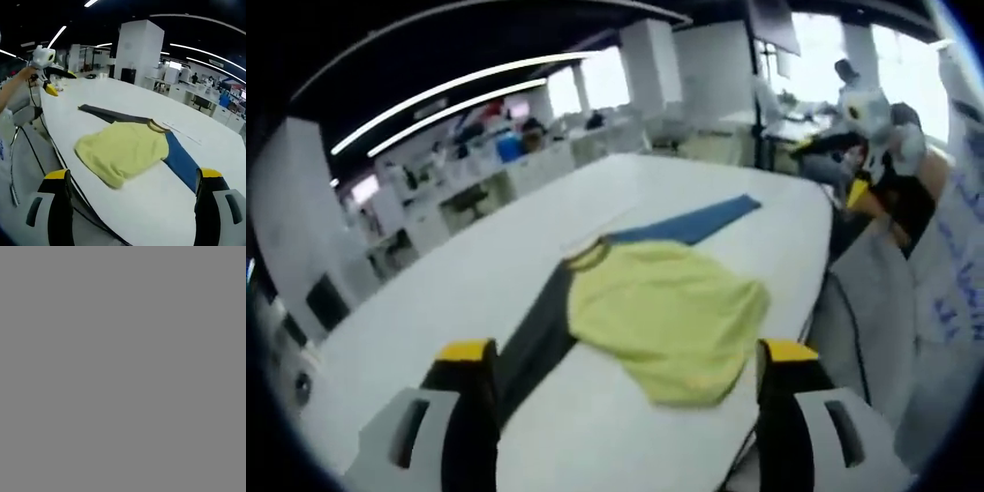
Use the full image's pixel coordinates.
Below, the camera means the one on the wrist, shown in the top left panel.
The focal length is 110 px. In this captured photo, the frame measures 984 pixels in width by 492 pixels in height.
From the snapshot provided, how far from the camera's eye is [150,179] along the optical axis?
0.31 metres

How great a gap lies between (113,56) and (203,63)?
17.404ft

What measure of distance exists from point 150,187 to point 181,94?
237.1 centimetres

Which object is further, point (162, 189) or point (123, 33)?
point (123, 33)

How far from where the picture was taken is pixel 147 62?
277.0cm

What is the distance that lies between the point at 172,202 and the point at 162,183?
0.08 meters

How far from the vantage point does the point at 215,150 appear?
17.02 inches

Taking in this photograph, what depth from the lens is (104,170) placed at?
0.31 m

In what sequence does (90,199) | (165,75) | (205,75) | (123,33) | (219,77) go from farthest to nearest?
(205,75) → (219,77) → (123,33) → (165,75) → (90,199)

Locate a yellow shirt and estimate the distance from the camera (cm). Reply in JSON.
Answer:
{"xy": [122, 150], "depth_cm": 41.0}

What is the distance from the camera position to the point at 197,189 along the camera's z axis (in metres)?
0.07

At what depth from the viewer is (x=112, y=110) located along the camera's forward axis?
2.300 feet

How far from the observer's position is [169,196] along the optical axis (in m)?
0.25

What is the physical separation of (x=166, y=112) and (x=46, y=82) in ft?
2.52

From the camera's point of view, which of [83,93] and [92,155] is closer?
[92,155]

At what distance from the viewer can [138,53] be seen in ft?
8.33

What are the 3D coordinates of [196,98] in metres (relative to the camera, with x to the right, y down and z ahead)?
(2.122, -0.739, 2.573)

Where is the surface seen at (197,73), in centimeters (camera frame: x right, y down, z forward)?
(445.8, -304.9, 489.9)
